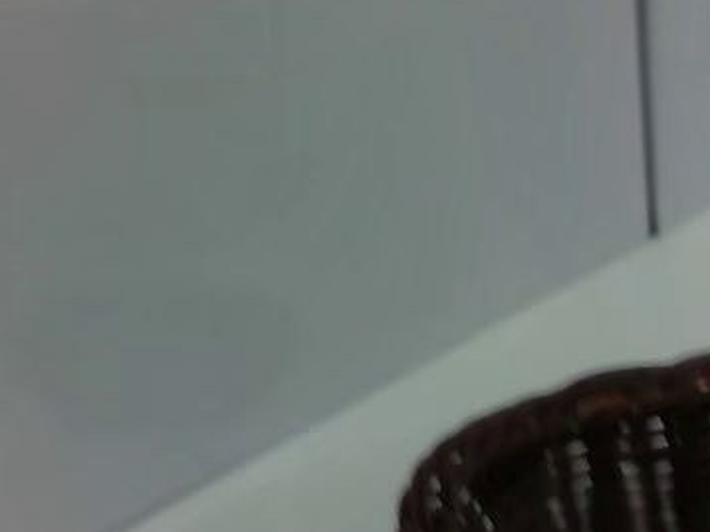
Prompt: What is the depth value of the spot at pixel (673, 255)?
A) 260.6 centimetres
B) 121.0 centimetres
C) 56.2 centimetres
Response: C) 56.2 centimetres

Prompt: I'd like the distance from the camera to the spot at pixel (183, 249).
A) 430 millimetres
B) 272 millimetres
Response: A) 430 millimetres

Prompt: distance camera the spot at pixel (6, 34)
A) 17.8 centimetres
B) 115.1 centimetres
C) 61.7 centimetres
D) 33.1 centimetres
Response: D) 33.1 centimetres

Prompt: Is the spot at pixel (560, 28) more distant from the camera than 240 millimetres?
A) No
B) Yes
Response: B) Yes

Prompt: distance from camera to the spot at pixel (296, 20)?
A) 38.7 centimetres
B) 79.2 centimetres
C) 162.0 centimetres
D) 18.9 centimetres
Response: A) 38.7 centimetres

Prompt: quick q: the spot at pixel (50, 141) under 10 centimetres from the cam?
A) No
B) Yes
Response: A) No

